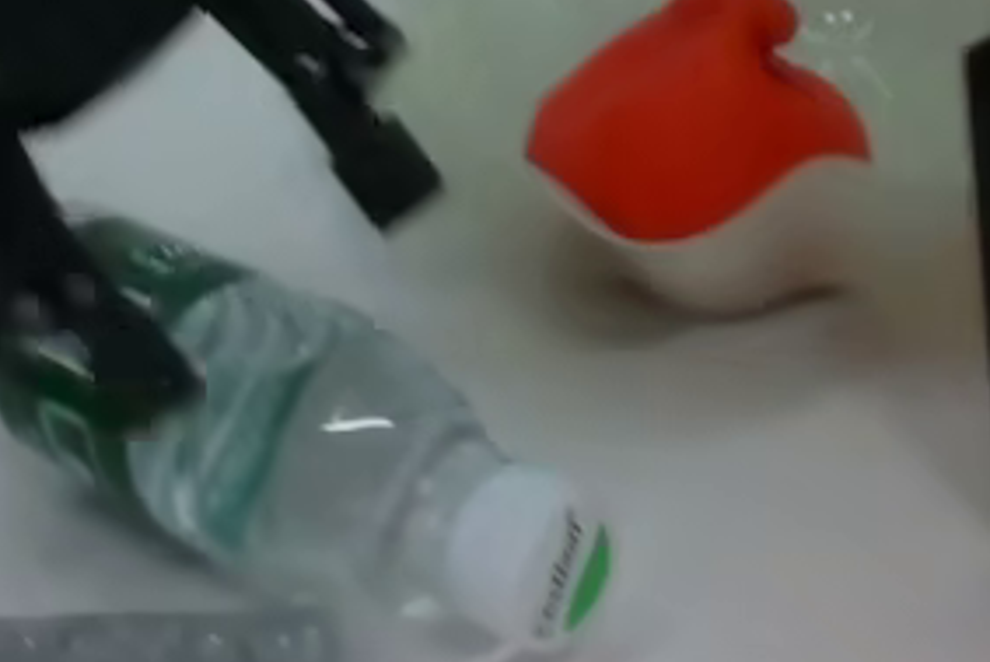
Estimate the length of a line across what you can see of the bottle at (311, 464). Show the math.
Actual size ≈ 5.8 cm
Edge pixels: (250, 580), (383, 329)
Size in the image = √((383 - 250)² + (580 - 329)²) = 284 px
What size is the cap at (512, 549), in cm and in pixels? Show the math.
Actual size ≈ 3.2 cm
Edge pixels: (454, 520), (604, 595)
Size in the image = √((604 - 454)² + (595 - 520)²) = 168 px
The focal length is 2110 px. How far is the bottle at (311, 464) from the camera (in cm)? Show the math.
Distance = focal length · actual size / size in the image = 2110 · 5.8 / 284 = 43.1 cm
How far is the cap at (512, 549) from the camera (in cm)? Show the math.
Distance = focal length · actual size / size in the image = 2110 · 3.2 / 168 = 40.2 cm
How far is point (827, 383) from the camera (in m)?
0.478
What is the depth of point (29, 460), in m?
0.517
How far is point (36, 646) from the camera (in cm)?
43.9
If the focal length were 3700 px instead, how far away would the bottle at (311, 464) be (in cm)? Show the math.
Distance = focal length · actual size / size in the image = 3700 · 5.8 / 284 = 75.6 cm
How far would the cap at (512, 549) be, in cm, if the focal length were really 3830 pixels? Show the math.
Distance = focal length · actual size / size in the image = 3830 · 3.2 / 168 = 73.0 cm
